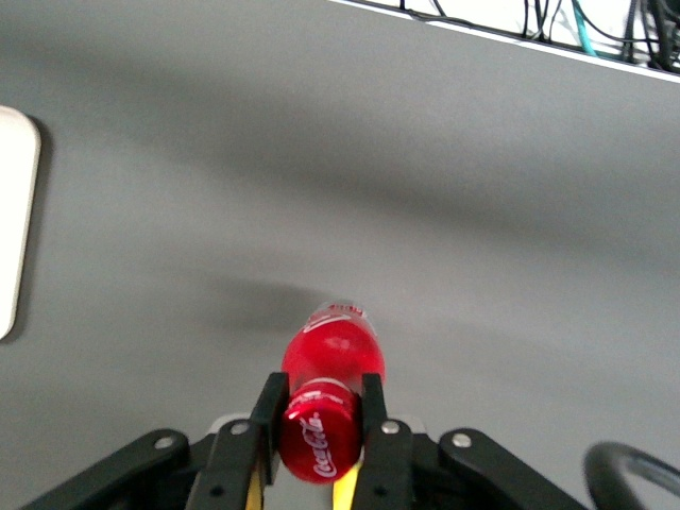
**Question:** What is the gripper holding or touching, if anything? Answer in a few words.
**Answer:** A red Coca-Cola bottle

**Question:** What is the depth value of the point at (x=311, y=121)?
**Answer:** 43.5 cm

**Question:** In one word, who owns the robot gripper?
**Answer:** Unknown

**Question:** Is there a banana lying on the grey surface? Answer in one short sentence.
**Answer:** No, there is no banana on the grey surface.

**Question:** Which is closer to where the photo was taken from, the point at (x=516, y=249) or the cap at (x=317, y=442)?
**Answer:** the cap at (x=317, y=442)

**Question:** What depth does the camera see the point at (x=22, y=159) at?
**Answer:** 44.5 cm

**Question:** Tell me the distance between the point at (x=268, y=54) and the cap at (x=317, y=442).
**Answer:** 41.2 cm

